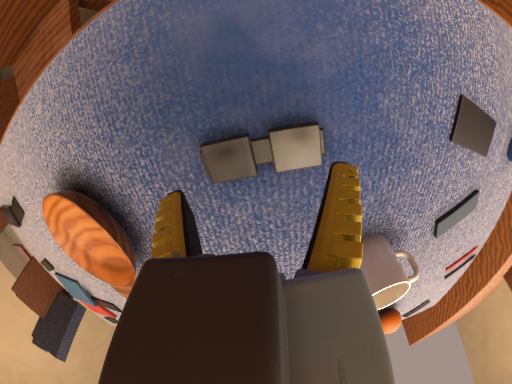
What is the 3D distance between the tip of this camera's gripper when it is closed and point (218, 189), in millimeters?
96

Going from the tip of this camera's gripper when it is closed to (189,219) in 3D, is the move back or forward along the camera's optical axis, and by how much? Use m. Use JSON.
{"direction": "back", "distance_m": 0.020}

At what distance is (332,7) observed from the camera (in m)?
0.115

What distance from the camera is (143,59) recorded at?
0.476ft

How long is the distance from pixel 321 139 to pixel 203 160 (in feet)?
0.407

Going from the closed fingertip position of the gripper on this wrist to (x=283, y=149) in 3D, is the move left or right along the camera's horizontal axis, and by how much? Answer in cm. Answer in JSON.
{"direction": "right", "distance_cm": 2.6}

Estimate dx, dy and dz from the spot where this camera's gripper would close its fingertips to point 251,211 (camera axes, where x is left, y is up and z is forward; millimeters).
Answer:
(6, -24, 102)

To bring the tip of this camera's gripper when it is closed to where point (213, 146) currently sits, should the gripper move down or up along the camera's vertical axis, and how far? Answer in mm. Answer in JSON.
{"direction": "up", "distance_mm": 44}

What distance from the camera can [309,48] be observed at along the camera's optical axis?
0.142m

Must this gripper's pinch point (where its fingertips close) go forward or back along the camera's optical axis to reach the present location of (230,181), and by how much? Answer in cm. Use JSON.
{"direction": "forward", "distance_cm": 7.9}

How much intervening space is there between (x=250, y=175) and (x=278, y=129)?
0.055 m

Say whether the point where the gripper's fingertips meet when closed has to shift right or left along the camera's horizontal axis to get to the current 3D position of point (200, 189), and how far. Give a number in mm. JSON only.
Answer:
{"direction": "left", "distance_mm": 67}

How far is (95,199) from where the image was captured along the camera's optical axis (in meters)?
0.245

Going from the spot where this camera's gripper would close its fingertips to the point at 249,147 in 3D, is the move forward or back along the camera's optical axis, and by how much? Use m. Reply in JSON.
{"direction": "forward", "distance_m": 0.041}

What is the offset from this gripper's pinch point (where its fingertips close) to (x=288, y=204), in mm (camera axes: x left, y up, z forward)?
(-39, -15, 94)

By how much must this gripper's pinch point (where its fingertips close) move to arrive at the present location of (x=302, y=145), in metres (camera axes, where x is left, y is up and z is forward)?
(-0.044, 0.045, 0.038)

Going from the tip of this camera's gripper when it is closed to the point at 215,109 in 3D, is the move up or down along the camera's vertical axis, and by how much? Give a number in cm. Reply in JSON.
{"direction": "up", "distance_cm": 8.1}

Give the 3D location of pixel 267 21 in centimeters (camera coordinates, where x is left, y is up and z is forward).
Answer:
(-1.0, 15.3, 12.9)

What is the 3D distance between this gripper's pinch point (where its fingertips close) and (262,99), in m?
0.093

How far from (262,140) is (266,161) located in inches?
0.91
